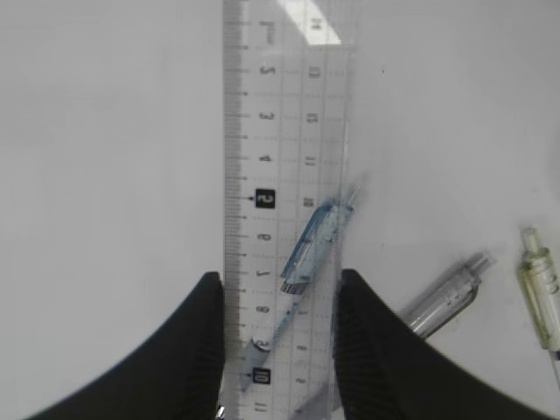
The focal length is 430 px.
- Tell me the distance from the camera to pixel <460, 30>.
- 201 mm.
- Tell me the distance from the viewpoint to the ruler located at <280, 157>.
- 106 mm.
- Give me the depth of pixel <451, 241>.
- 214 mm.
- Need depth of pixel <167, 202> from the camera.
- 229 mm.
- Please report the distance between the lens and pixel <502, 354>.
- 219 mm.
- At what distance from the camera does pixel <524, 185> appear?
- 207 mm.
